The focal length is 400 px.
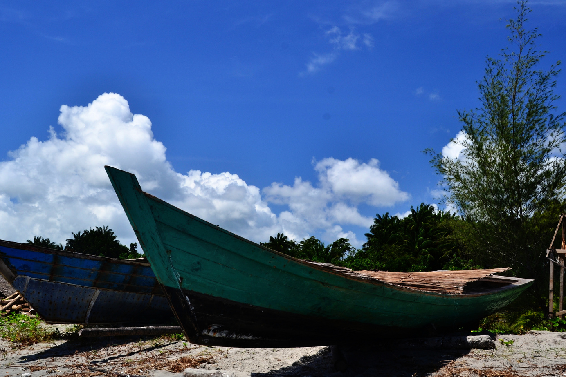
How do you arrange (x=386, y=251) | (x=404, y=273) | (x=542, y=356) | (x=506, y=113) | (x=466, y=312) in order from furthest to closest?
(x=386, y=251), (x=506, y=113), (x=404, y=273), (x=466, y=312), (x=542, y=356)

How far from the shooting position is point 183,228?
12.9 ft

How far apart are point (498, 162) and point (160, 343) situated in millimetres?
12689

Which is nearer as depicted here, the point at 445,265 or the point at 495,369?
the point at 495,369

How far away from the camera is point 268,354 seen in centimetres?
643

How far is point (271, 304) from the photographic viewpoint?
14.2 ft

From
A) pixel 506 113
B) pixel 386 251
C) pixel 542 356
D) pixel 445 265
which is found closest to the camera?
pixel 542 356

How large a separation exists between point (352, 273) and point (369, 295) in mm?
464

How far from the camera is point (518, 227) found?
14.1m

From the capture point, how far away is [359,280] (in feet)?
15.2

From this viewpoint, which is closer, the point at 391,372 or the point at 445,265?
the point at 391,372

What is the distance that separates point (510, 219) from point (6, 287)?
1939 cm

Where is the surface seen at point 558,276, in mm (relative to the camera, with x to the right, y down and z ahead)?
(8993, 2893, 13440)

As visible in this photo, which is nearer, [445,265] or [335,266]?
[335,266]

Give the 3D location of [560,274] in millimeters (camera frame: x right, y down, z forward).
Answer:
(6681, 2091, 9900)

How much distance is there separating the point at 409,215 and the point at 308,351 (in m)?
26.5

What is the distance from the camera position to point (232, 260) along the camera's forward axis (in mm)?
4110

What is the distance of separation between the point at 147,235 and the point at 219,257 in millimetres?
747

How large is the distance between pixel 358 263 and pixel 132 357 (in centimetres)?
1923

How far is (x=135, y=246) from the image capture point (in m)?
40.8

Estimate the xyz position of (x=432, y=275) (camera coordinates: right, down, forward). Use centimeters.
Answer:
(321, 188, 875)

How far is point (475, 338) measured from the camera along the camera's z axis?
18.8 ft

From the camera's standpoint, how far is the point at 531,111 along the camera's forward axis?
14.2m
